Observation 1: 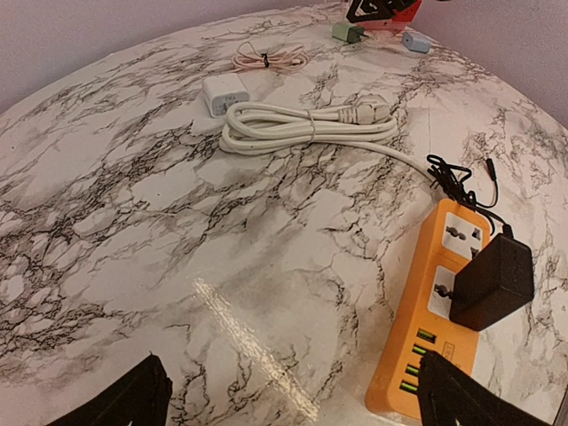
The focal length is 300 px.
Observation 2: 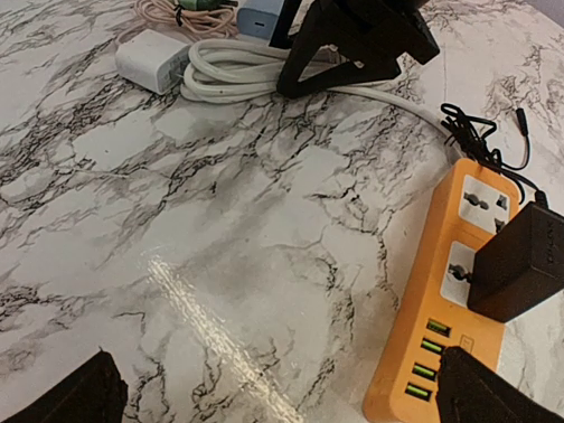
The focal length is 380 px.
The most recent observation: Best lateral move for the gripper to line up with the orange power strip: right.
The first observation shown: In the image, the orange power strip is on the right.
